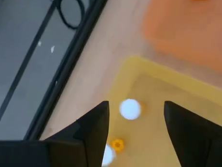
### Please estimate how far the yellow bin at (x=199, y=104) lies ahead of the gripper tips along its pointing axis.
Something like 11.1 centimeters.

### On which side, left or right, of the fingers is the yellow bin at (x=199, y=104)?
I'm going with right.

